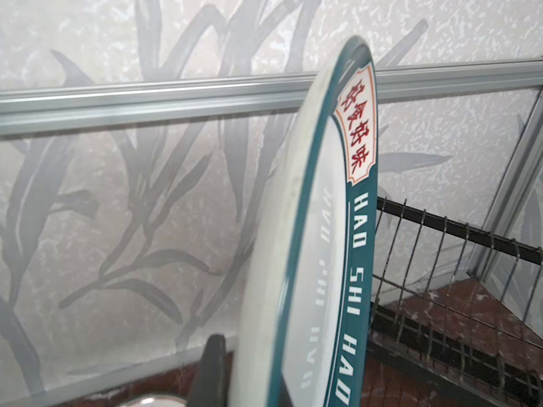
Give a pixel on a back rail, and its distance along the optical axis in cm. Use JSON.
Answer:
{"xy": [77, 109], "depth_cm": 29.0}

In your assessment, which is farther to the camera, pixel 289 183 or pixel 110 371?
pixel 110 371

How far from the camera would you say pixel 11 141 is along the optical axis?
1.017ft

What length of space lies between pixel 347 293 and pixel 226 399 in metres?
0.145

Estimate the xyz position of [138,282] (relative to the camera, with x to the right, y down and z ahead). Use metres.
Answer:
(-0.183, 0.099, 0.462)

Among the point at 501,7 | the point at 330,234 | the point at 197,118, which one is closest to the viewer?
the point at 330,234

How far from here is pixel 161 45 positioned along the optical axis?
12.54 inches

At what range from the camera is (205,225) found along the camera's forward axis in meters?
0.458

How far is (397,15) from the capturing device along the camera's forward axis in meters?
0.403

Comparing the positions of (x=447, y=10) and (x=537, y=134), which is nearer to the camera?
(x=447, y=10)

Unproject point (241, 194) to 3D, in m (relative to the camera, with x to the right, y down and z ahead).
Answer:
(-0.042, -0.012, 0.454)

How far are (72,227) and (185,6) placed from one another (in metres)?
0.265

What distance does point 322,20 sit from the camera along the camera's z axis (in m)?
0.370

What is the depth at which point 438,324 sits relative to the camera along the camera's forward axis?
623mm

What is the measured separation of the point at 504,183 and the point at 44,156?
735 millimetres

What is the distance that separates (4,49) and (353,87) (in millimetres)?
308

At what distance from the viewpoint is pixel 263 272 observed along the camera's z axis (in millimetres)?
75

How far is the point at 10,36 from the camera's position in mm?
267
